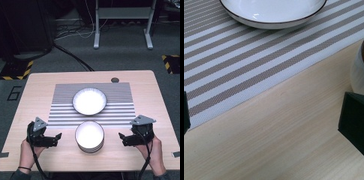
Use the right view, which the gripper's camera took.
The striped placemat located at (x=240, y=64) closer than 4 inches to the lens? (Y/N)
N
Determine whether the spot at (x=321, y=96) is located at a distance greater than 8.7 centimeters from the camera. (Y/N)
Y
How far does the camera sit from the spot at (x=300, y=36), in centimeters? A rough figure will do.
27 centimeters
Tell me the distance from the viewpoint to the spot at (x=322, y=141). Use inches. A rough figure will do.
7 inches
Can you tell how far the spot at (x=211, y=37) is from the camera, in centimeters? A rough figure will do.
25 centimeters
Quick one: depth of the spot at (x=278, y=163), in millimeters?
168 millimeters
